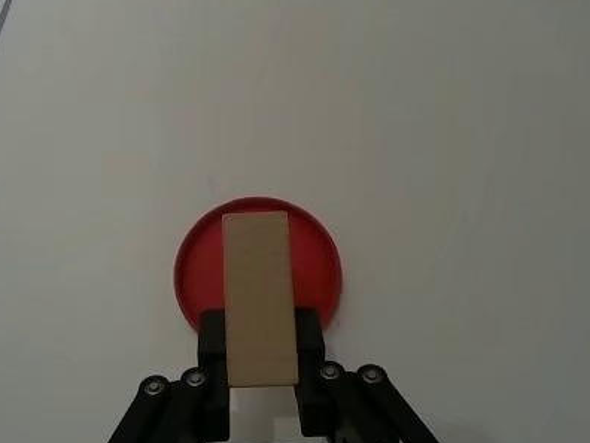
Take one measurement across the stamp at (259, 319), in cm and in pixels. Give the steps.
Physical size ~ 4.6 cm
Opposite edges: (255, 211), (263, 387)
Size in the image = sqrt((263 - 255)**2 + (387 - 211)**2) = 176 px
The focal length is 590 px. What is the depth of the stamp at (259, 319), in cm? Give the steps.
Depth = focal length * physical size / size in the image = 590 * 4.6 / 176 = 15.4 cm
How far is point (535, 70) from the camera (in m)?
0.26
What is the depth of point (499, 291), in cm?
21.7
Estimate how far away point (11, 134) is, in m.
0.26
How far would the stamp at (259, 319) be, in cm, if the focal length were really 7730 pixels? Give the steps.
Depth = focal length * physical size / size in the image = 7730 * 4.6 / 176 = 202.0 cm
